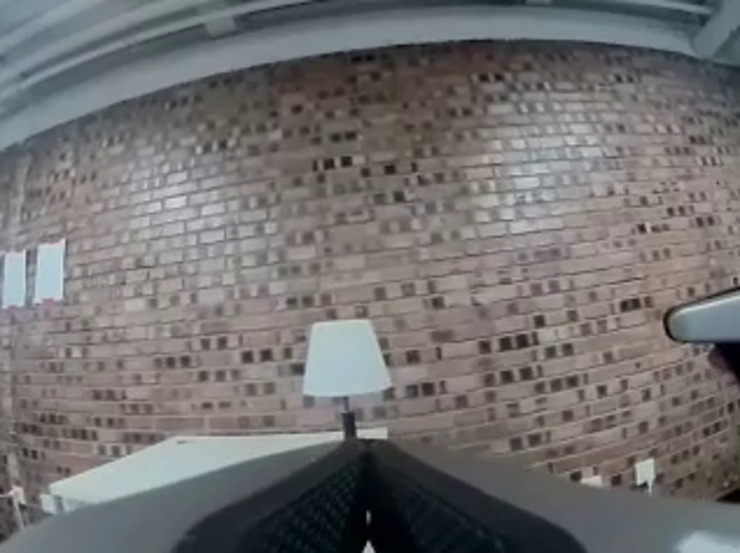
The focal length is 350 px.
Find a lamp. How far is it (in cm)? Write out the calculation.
Pixel: (346, 365)
Edge pixels: (304, 379), (388, 379)
Apparent size = 388 − 304 = 84 px
Real size ≈ 19.5 cm
Distance from the camera = focal length × real size ÷ apparent size = 350 × 19.5 ÷ 84 = 81.2 cm
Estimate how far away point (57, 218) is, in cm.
143.6
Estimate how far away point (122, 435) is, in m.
1.207
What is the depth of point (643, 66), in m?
1.450
